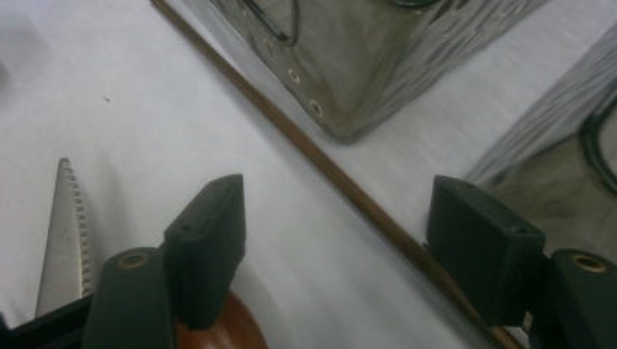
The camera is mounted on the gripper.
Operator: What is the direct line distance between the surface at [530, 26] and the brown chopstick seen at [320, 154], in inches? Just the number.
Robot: 5.4
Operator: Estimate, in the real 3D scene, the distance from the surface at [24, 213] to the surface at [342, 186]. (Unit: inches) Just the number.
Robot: 5.0
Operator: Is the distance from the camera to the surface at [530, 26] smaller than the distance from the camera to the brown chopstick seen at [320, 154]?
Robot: No
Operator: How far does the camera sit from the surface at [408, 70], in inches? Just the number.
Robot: 4.0
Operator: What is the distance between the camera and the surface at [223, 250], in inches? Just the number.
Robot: 3.1
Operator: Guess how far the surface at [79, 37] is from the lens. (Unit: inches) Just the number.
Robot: 5.9
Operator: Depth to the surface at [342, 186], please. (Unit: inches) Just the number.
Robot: 5.3
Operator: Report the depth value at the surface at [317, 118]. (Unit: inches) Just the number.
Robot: 5.4
